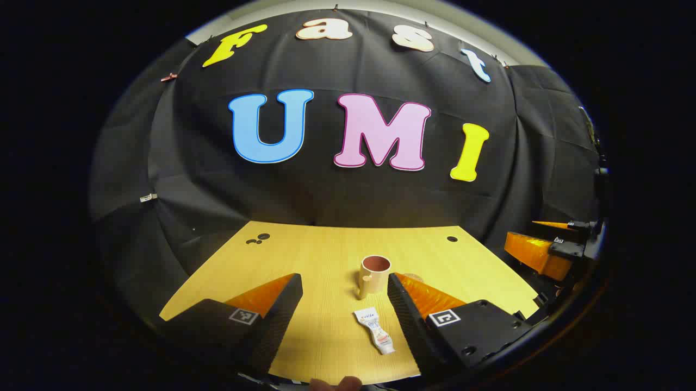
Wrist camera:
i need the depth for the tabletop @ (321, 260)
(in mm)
547 mm
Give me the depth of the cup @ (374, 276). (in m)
0.377 m
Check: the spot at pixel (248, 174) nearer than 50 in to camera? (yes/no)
Yes
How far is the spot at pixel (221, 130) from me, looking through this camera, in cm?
53.0 cm
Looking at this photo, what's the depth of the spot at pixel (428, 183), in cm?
68.5 cm
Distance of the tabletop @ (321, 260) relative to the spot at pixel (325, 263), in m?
0.022 m
